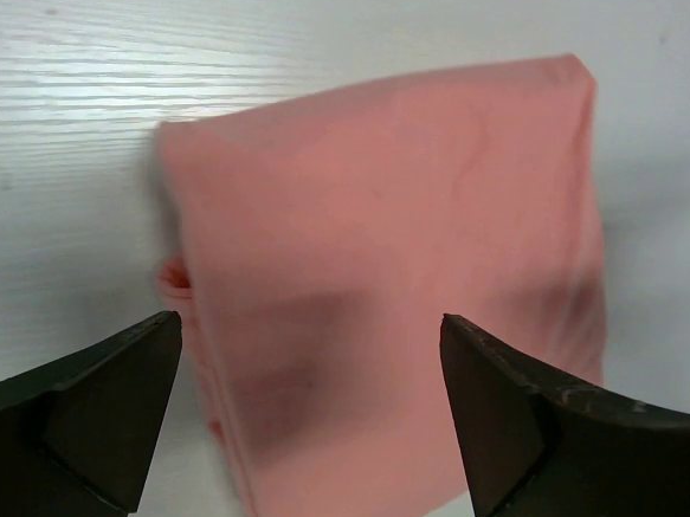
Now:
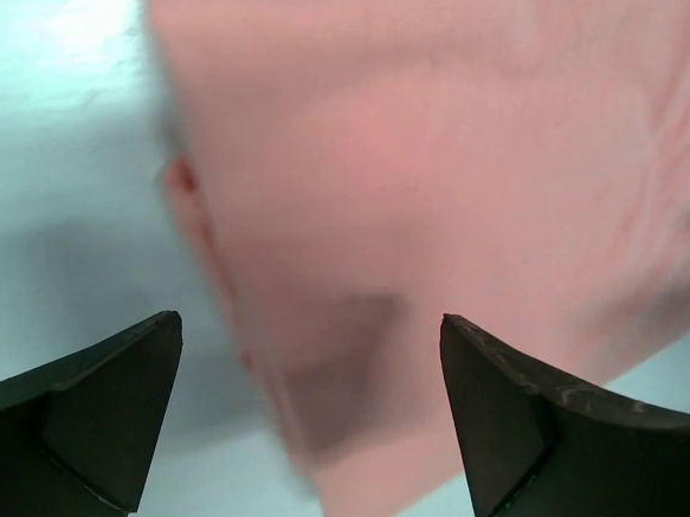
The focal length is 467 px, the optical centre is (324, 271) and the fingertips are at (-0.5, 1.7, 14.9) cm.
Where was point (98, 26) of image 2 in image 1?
[111, 161]
